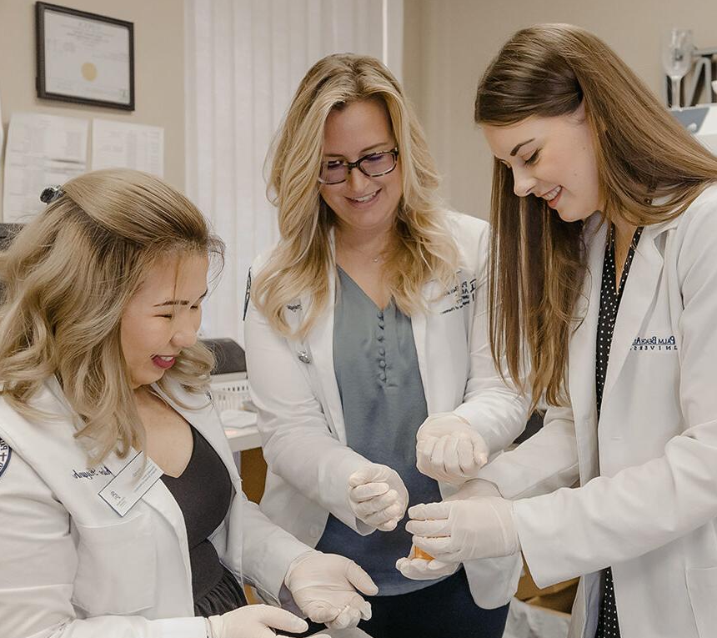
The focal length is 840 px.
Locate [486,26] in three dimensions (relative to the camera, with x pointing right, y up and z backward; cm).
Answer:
(58, 134, -381)

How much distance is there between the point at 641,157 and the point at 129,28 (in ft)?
7.52

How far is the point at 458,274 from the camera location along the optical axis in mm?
1607

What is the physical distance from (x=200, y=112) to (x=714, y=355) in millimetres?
2483

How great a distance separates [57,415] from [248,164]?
2.33 metres

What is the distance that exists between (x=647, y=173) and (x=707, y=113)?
187 centimetres

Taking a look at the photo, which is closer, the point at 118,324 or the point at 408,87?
the point at 118,324

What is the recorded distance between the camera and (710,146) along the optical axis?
262 cm

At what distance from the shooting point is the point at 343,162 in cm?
154

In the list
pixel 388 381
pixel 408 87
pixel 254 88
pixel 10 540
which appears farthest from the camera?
pixel 408 87

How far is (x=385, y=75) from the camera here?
1.56 metres

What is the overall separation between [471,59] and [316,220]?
2.58 metres

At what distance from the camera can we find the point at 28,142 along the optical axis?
265 cm

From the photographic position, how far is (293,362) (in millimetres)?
1582

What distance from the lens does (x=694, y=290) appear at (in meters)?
1.07

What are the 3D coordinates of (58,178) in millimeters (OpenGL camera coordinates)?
(-982, 462, -2738)

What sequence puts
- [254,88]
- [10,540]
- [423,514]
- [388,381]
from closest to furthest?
[10,540], [423,514], [388,381], [254,88]

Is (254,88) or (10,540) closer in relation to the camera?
(10,540)

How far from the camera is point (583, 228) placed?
51.9 inches

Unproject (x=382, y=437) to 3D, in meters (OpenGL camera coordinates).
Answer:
(0.04, -0.22, -1.53)

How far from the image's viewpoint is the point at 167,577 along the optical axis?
3.78ft

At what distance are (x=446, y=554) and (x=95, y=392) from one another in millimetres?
542
